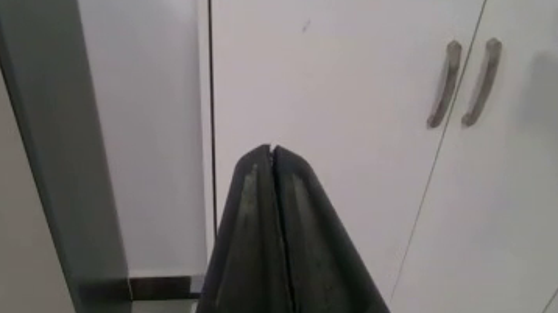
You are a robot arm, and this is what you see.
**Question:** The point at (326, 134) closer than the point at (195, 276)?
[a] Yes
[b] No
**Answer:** a

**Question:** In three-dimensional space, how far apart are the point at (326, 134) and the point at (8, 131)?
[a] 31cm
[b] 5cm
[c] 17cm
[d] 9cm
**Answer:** a

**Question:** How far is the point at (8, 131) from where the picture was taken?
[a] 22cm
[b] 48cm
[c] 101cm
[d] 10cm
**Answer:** b

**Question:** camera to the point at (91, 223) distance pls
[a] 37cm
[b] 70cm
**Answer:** b

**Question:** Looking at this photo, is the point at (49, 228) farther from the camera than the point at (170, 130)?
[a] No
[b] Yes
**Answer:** a

